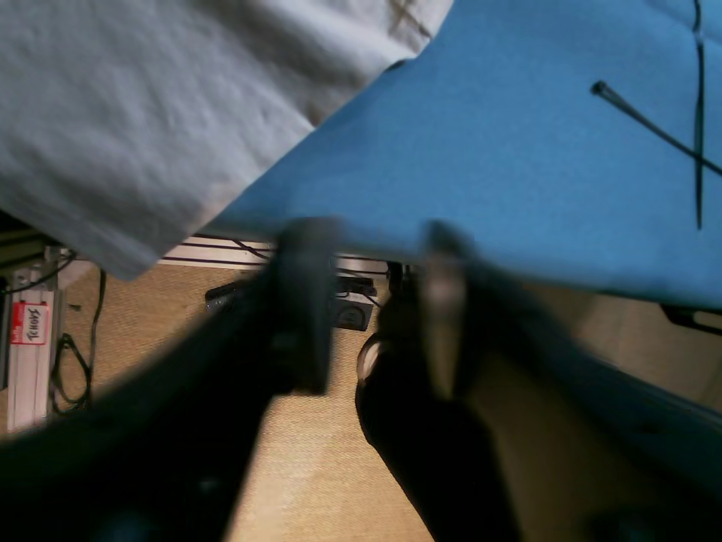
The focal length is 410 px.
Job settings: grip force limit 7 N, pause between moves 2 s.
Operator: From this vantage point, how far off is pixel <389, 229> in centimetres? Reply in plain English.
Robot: In camera coordinates, pixel <389, 229> has a depth of 20.0 cm.
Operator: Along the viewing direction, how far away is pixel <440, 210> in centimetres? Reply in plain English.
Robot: The image puts pixel <440, 210> at a depth of 20.7 cm.
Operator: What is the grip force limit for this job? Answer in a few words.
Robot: 7 N
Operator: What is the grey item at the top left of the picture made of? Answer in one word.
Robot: Fabric
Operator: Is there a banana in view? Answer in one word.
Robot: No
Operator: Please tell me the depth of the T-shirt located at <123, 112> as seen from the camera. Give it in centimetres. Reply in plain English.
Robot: The z-distance from the camera to the T-shirt located at <123, 112> is 15.3 cm.
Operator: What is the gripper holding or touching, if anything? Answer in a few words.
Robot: Nothing that can be seen
